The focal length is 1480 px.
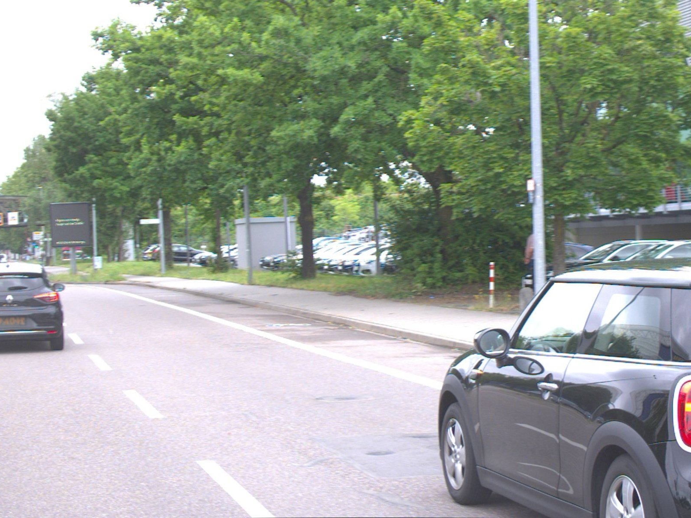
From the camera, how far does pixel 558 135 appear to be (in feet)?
88.4

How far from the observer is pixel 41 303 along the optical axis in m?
22.8

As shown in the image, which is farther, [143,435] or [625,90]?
[625,90]

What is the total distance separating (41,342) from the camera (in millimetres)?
22725

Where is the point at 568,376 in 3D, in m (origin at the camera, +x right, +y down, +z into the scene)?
(1.11, 0.58, 7.39)

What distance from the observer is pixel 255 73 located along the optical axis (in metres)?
36.3

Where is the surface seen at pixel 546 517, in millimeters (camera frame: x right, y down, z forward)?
(1017, 1300, 7487)

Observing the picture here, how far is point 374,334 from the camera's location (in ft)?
88.4

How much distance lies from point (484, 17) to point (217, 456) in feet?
70.3

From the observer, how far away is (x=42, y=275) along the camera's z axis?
75.4 ft

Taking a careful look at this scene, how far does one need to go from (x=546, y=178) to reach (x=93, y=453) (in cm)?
1629

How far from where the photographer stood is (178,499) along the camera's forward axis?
371 inches

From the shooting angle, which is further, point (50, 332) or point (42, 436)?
point (50, 332)

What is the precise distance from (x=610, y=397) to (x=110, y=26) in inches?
1714

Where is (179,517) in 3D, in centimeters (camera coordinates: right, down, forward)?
(-99, 152, 878)

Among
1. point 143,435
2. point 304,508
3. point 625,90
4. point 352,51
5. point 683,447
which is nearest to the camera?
point 683,447

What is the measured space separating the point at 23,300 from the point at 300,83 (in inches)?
723

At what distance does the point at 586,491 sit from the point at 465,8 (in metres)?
26.7

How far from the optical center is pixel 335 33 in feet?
112

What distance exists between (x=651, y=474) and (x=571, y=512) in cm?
121

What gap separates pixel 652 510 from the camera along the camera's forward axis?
6.01 metres

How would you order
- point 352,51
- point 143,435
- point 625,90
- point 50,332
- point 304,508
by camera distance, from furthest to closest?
1. point 352,51
2. point 625,90
3. point 50,332
4. point 143,435
5. point 304,508

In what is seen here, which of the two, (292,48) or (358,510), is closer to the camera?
(358,510)
